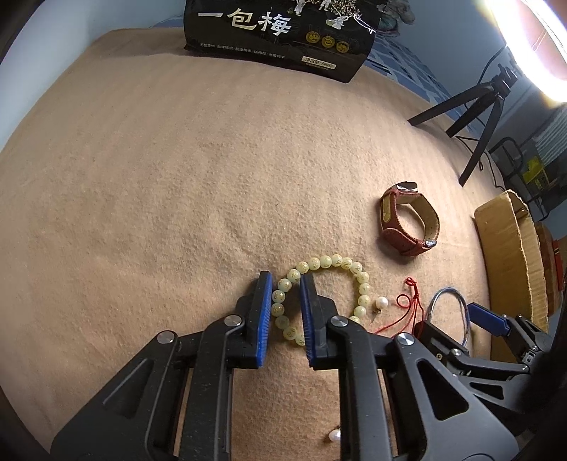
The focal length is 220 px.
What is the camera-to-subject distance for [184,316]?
0.319 feet

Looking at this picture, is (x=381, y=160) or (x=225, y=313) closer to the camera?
(x=225, y=313)

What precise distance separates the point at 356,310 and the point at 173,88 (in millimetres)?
243

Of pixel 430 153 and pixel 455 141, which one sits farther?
pixel 455 141

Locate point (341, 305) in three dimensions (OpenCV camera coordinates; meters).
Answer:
(0.034, 0.049, 0.122)

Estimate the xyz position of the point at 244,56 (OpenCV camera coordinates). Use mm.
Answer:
(-50, -208, 210)

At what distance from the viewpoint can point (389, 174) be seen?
7.23 inches

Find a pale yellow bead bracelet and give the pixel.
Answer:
(333, 264)

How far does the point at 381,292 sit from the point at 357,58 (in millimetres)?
274

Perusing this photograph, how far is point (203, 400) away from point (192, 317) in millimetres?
64

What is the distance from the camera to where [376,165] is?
0.183 metres

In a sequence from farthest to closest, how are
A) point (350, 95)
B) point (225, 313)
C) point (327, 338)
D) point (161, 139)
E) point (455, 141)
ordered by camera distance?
point (455, 141) > point (350, 95) > point (161, 139) > point (225, 313) > point (327, 338)

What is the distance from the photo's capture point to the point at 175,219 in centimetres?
11.7

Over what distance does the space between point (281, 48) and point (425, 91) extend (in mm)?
466

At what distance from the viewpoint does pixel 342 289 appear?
0.126 m

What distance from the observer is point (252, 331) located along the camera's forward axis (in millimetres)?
73

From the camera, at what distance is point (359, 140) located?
0.627 feet

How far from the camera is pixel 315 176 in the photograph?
6.16 inches
